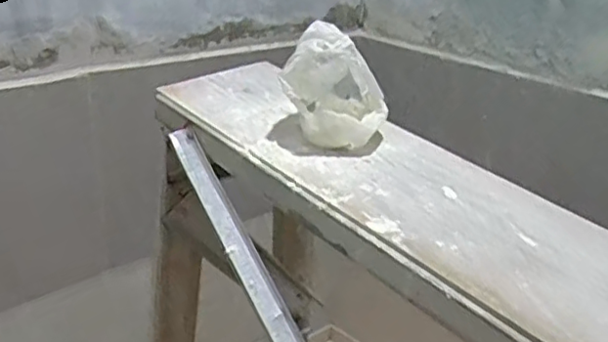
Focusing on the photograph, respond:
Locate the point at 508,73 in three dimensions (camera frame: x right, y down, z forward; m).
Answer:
(0.500, -0.237, 1.574)

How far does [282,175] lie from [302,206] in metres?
0.057

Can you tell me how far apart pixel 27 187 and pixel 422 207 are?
2.926 feet

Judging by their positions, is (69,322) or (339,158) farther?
(69,322)

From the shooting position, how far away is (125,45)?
52.87 inches

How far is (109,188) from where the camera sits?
1.382 metres

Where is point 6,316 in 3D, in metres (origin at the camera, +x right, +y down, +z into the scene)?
(-0.621, 0.303, 1.345)

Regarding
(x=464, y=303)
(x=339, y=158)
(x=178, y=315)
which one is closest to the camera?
(x=464, y=303)

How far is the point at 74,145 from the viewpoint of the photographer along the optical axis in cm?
131.7

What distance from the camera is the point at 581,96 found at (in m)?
1.477

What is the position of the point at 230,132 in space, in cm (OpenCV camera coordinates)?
(-9.5, -5.0, 82.9)

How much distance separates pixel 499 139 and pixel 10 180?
1.147 m

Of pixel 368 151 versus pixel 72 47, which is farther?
pixel 72 47

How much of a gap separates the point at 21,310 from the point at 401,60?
1.141 m

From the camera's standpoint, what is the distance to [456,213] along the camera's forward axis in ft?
2.270

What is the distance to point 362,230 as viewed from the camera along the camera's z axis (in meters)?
0.664

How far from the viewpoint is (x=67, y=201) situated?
1.335m

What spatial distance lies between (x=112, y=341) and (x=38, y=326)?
163 millimetres

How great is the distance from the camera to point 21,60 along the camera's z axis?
1.207m

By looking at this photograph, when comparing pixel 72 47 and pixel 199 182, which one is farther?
pixel 72 47

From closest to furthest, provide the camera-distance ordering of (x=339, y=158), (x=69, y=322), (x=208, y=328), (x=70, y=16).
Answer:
(x=339, y=158) < (x=70, y=16) < (x=69, y=322) < (x=208, y=328)

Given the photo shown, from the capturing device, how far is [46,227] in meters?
1.324

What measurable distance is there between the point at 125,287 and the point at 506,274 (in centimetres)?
103.5
